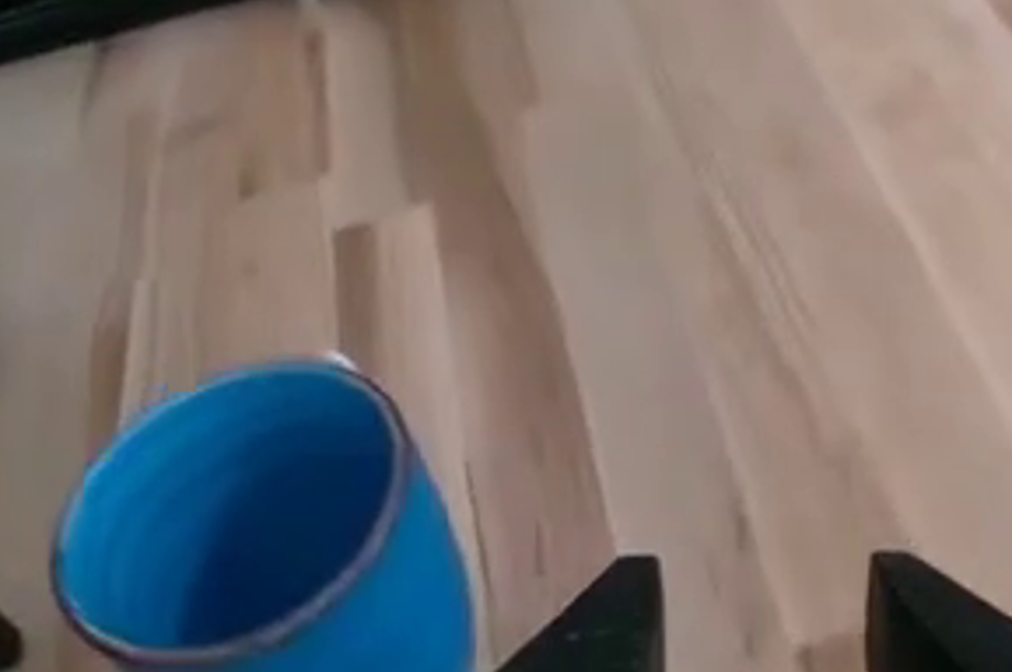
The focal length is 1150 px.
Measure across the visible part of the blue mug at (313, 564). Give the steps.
Physical size ≈ 8.1 cm
Opposite edges: (118, 662), (440, 501)
Apparent size = √((440 − 118)² + (662 − 501)²) = 360 px
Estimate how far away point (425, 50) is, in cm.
57.3
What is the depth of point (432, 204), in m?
0.494
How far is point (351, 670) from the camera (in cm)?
27.2
